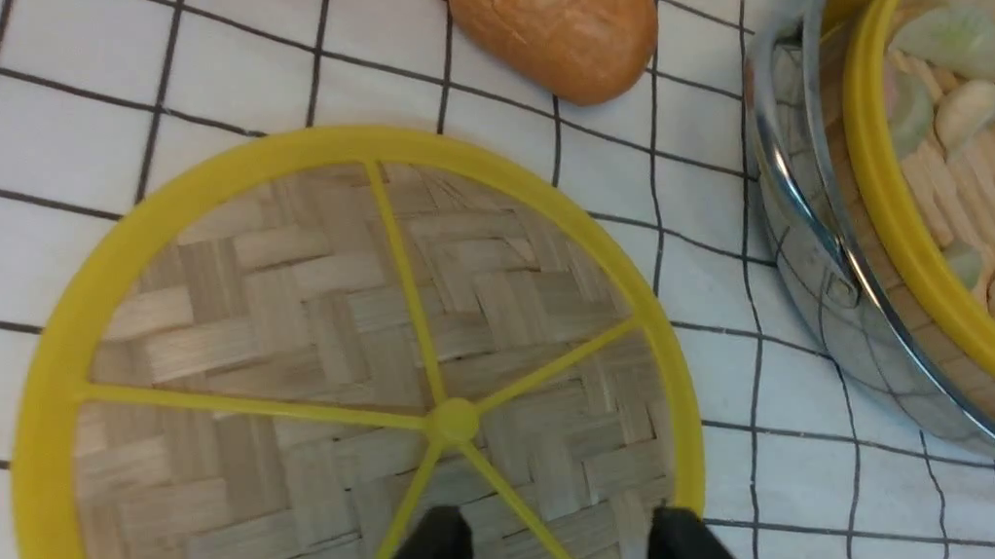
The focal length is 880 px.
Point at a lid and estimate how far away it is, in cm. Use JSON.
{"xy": [357, 381], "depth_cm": 25.5}
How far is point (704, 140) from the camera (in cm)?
38.5
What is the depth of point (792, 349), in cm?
37.2
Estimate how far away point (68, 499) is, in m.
0.228
